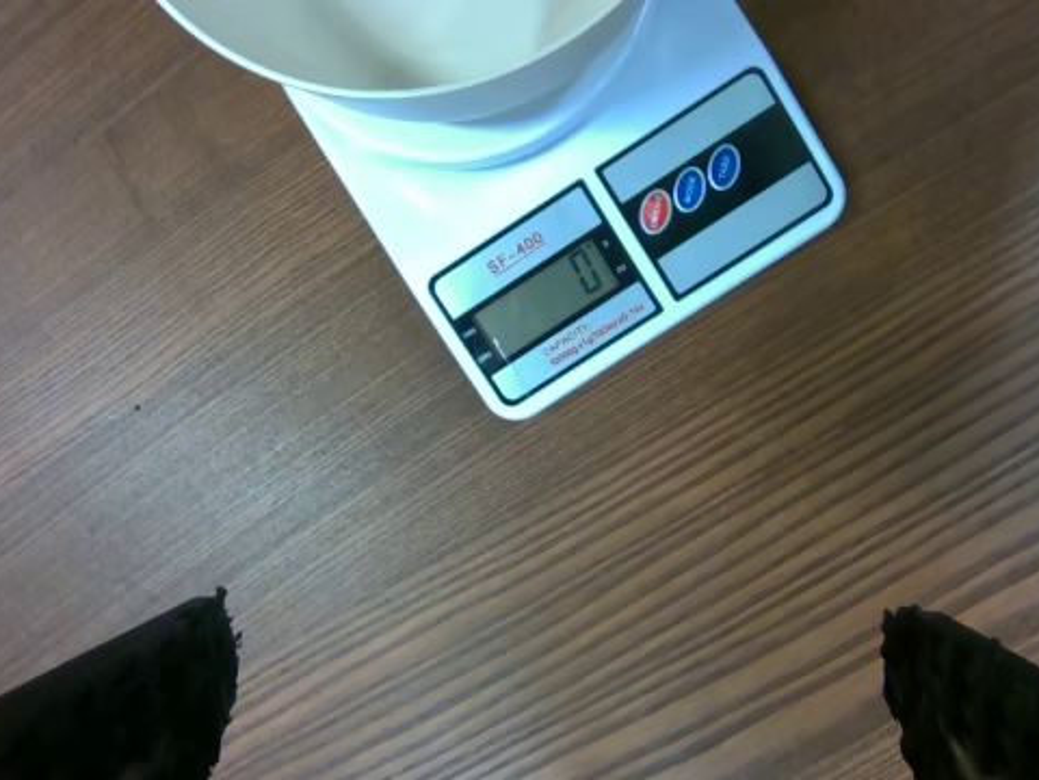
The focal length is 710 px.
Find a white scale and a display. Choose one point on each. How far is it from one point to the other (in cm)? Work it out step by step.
White scale: pixel (572, 215), depth: about 25.2 cm
Display: pixel (572, 282), depth: about 25.5 cm
Offset across the image: about 2.4 cm
Depth offset = 25.5 - 25.2 = 0.3 cm
Straight-line distance = sqrt(offset across the image^2 + depth offset^2) = sqrt(2.4^2 + 0.3^2) = 2.4 cm
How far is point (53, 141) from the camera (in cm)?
28.9
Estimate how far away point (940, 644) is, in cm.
8.8
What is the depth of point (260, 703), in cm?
29.0
